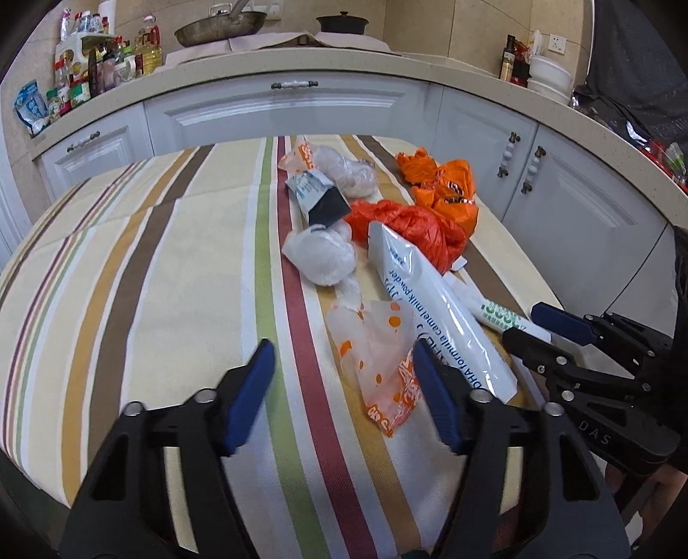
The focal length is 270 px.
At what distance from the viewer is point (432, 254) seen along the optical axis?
168 millimetres

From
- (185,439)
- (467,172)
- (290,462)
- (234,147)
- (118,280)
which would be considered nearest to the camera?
(185,439)

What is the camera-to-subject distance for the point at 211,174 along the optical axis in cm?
29.8

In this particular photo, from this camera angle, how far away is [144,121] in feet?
1.40

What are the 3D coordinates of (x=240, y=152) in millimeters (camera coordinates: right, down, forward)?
(-162, -194, 355)

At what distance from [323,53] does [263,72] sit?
15.4 centimetres

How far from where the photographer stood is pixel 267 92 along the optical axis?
52.1 cm

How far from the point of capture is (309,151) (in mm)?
272

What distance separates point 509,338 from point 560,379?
0.163ft

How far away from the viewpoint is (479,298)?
164mm

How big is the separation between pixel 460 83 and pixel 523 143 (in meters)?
0.25

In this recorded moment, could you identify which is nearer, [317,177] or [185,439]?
[185,439]

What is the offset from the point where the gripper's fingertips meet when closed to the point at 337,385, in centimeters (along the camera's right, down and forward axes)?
(-0.4, 2.1, 0.1)

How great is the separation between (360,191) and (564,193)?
462mm

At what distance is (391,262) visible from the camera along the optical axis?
15.8 centimetres

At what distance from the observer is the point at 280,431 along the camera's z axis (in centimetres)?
11.1

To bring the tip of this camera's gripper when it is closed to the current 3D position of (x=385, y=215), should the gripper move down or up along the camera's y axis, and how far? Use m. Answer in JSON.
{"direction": "up", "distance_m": 0.075}

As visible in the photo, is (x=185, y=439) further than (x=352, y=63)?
No

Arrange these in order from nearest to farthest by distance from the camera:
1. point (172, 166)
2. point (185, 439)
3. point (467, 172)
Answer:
1. point (185, 439)
2. point (467, 172)
3. point (172, 166)

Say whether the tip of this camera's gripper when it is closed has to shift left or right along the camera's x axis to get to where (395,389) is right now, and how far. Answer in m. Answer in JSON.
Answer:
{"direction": "right", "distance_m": 0.024}

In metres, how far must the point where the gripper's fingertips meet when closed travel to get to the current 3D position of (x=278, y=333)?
0.04

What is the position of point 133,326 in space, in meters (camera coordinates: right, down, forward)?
(-0.148, 0.034, 0.139)

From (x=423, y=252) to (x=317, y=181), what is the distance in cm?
8.6

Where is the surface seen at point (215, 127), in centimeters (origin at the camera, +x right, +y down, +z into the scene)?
(-32.9, -38.0, 53.5)

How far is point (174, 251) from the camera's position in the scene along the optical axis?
0.19m

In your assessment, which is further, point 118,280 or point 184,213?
point 184,213

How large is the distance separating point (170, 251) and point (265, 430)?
0.555ft
